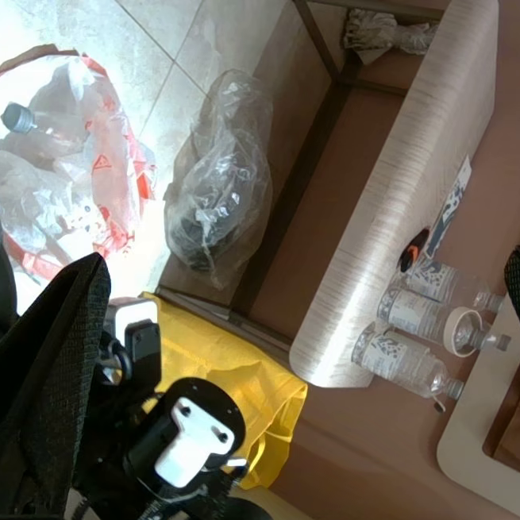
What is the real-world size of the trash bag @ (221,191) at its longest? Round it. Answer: I'd put the trash bag @ (221,191) at 36 centimeters.
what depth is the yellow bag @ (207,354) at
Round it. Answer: Close to 87 centimeters.
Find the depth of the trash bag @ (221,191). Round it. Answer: Looks like 86 centimeters.
